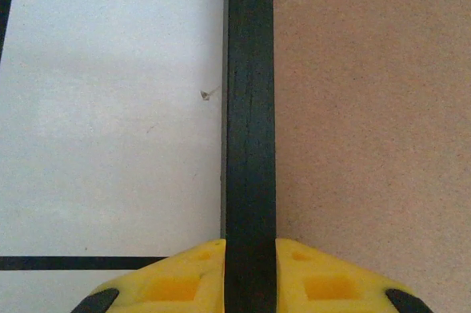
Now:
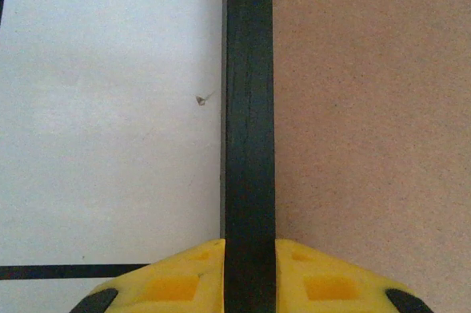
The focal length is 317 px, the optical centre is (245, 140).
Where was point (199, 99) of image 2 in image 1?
[203, 94]
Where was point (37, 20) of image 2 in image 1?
[43, 16]
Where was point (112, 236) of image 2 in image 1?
[112, 231]
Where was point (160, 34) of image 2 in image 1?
[163, 32]
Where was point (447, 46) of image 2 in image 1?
[446, 49]
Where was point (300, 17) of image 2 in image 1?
[301, 17]
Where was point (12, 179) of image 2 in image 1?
[13, 172]
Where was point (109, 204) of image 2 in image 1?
[110, 199]
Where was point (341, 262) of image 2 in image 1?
on the gripper
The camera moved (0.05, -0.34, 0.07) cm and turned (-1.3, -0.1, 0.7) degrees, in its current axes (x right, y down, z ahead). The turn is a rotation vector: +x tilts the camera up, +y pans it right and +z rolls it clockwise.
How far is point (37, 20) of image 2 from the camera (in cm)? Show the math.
In image 1: (43, 16)
Lens distortion: small
Without the rotation = (43, 16) rotated by (1.3, 0.1, -0.7) degrees = (40, 10)
Shift in y = 10 - 20 = -10 px
Pixels from centre = 10 - 140 = -130 px
Depth = (focal length * move down - pixels from centre * move ahead) / shift = (317 * (-0.34) - (-130) * 0.07) / (-10) = (-107.78 - (-9.1)) / (-10) = -98.68 / (-10) = 9.9 cm
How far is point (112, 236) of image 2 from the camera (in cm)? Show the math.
In image 1: (112, 231)
Lens distortion: small
Without the rotation = (112, 231) rotated by (1.3, 0.1, -0.7) degrees = (115, 225)
Shift in y = 225 - 236 = -11 px
Pixels from centre = 225 - 140 = 85 px
Depth = (focal length * move down - pixels from centre * move ahead) / shift = (317 * (-0.34) - 85 * 0.07) / (-11) = (-107.78 - 5.95) / (-11) = -113.73 / (-11) = 10.3 cm
